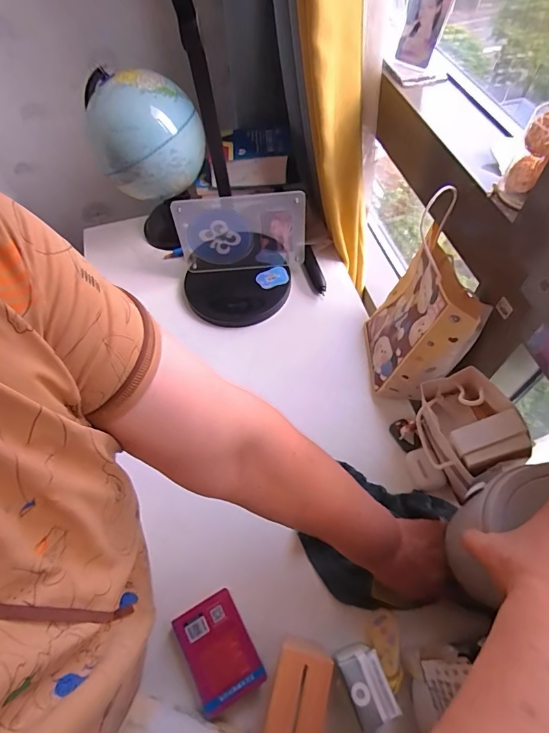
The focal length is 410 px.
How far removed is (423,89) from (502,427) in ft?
1.615

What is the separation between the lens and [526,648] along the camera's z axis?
0.769 feet

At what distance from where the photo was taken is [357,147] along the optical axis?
68.8 centimetres

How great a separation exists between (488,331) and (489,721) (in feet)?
1.327

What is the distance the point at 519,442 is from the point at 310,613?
0.326 m

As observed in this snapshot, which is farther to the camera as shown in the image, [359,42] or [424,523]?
[359,42]

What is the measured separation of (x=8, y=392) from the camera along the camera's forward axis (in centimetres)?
21.1

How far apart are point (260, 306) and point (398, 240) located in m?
0.500

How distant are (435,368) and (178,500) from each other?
426 mm

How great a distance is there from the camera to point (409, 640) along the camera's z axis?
0.488 metres

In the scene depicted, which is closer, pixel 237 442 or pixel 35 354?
pixel 35 354

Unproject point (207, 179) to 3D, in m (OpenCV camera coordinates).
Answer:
(-0.136, -0.381, 0.839)

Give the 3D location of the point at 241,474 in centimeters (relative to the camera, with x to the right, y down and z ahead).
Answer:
(-2.9, 9.6, 36.8)

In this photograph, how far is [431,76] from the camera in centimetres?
58.4

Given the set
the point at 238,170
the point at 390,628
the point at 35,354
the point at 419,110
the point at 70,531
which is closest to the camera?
the point at 35,354

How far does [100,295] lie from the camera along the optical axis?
0.878 feet

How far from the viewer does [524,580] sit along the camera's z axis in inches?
10.99

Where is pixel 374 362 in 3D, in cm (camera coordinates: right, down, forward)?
(16.1, -0.6, 66.2)

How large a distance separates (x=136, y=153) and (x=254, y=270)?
274 mm

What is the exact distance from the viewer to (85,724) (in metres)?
0.234

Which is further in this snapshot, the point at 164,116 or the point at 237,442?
the point at 164,116

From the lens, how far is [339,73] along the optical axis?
0.609 metres

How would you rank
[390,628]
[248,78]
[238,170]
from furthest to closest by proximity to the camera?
[248,78] > [238,170] > [390,628]
